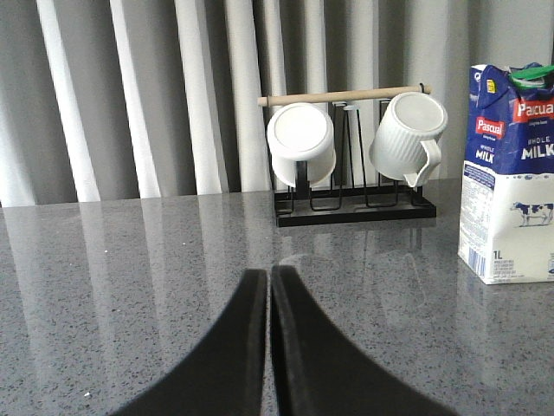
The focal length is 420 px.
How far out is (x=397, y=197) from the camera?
67.6cm

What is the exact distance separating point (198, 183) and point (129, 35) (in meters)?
0.277

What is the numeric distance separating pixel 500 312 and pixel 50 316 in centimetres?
41.4

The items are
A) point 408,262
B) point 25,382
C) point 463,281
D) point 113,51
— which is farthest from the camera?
point 113,51

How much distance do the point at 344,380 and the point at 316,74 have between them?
69.7cm

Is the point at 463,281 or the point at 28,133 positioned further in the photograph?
the point at 28,133

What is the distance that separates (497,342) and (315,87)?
506 mm

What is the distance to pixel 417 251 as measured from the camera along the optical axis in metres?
0.495

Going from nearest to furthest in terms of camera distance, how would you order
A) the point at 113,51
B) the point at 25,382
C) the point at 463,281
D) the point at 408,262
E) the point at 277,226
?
the point at 25,382, the point at 463,281, the point at 408,262, the point at 277,226, the point at 113,51

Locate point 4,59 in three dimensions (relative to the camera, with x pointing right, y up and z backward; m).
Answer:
(-0.471, 0.223, -0.737)

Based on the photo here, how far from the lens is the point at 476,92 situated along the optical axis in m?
0.419

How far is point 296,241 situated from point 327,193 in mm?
182

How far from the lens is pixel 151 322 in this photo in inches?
15.32

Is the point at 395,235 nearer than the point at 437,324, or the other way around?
the point at 437,324

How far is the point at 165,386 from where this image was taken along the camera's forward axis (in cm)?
6.5

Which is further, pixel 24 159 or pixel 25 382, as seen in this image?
pixel 24 159

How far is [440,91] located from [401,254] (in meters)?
0.363

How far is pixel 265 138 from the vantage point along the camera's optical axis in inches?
30.21

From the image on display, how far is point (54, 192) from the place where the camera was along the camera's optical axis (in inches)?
32.41

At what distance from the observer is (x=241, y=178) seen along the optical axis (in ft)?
2.635

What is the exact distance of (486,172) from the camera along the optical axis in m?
0.410

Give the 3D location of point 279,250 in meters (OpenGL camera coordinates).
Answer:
(0.002, -0.075, -0.524)

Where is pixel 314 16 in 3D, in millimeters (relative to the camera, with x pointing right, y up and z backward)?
(60, 282, -695)
